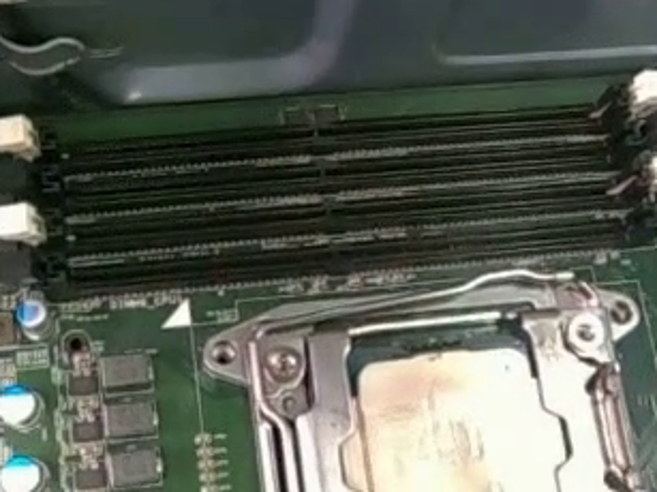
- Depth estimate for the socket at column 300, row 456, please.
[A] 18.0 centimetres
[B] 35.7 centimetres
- A
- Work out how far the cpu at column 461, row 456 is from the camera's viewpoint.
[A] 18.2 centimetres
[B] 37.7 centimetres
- A
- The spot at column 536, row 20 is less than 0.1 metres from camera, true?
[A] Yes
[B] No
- B
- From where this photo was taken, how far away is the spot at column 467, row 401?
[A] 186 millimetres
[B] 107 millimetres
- A
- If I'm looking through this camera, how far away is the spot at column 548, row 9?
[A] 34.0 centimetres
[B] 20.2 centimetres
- B
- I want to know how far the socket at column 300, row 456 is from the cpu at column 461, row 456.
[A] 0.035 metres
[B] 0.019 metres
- A
